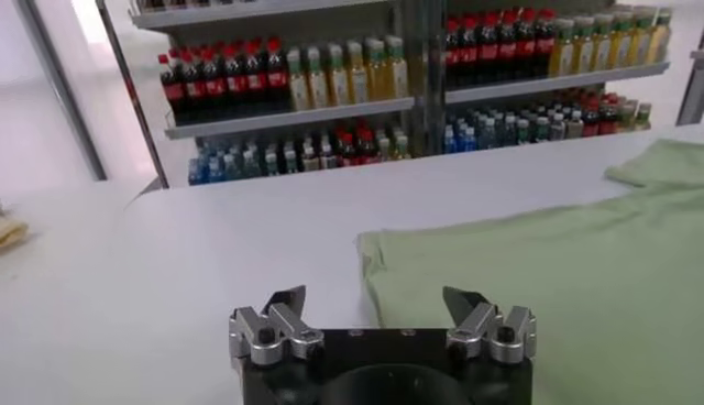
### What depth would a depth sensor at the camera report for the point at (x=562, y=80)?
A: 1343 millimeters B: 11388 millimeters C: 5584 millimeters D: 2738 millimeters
A

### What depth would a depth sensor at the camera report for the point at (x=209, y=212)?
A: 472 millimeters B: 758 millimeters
A

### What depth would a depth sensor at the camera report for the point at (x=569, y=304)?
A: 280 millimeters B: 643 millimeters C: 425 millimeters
A

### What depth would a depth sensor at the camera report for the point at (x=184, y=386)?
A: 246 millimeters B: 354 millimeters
A

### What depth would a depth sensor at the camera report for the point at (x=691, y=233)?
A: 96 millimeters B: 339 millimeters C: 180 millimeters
B

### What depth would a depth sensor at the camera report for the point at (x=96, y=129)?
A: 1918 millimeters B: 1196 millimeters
A

